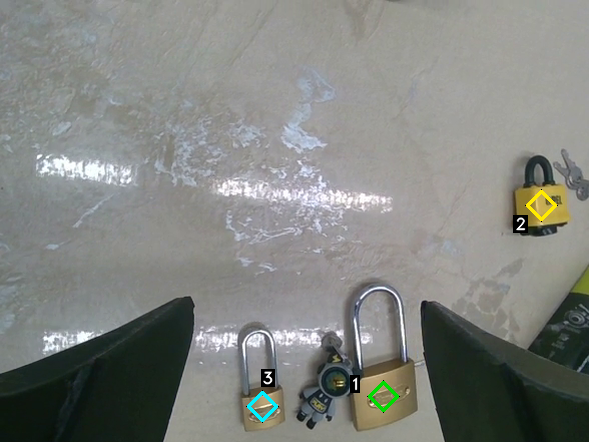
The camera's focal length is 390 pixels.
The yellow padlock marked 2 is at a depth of 0.332m.
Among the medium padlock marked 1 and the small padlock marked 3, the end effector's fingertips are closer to the small padlock.
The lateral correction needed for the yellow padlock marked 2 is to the right.
